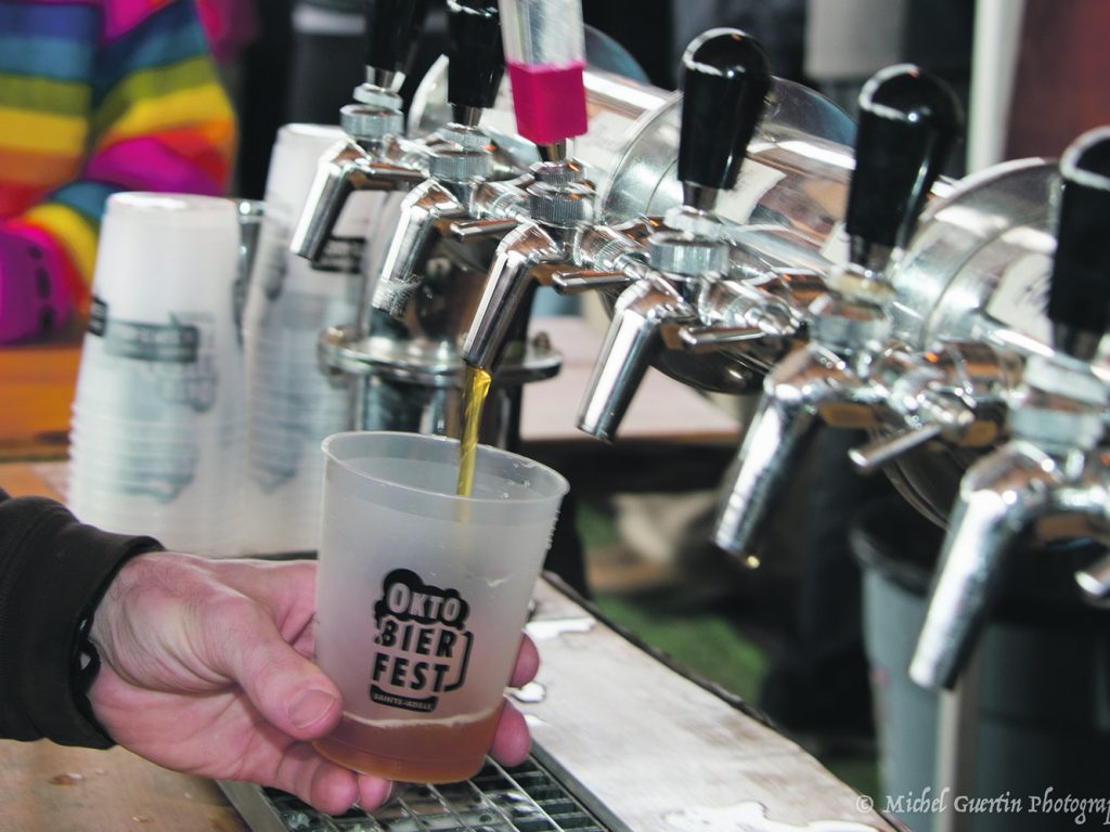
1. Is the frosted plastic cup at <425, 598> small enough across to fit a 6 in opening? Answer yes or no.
Yes
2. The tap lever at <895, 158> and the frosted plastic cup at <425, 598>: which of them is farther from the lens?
The frosted plastic cup
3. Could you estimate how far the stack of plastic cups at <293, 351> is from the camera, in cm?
Approximately 120.2 cm
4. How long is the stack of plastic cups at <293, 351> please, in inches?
Approximately 9.0 in
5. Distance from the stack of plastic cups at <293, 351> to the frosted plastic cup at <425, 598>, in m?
Approximately 0.337 m
